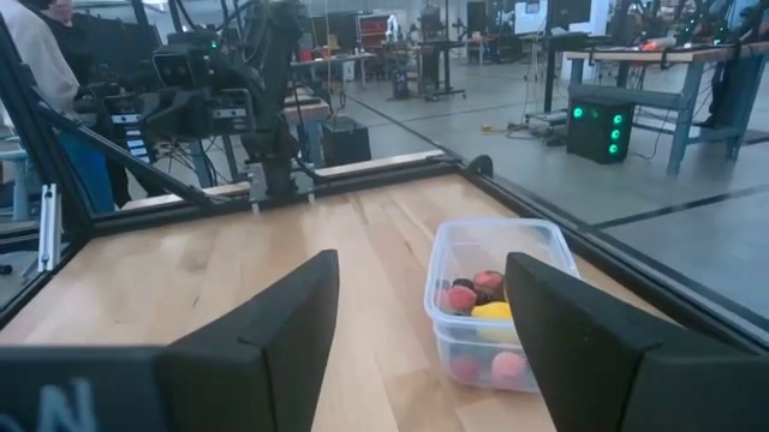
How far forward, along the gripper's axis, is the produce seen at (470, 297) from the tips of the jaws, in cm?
24.3 cm
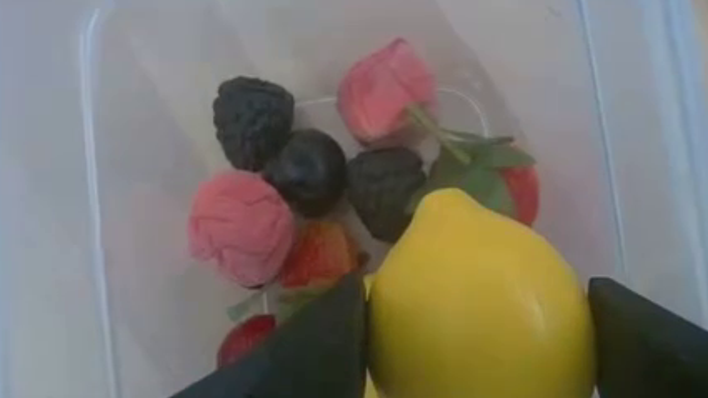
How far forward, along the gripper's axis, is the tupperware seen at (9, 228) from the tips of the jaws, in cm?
6.2 cm
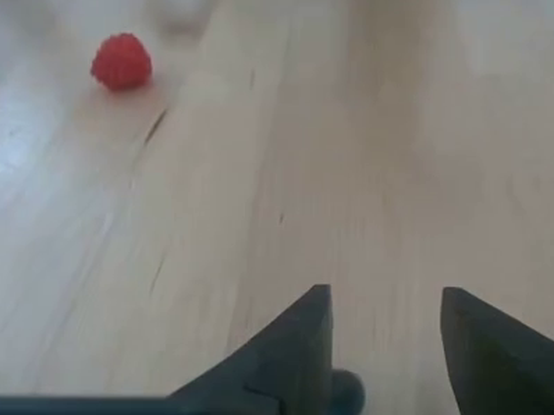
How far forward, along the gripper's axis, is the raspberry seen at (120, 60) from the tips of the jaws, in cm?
13.0 cm
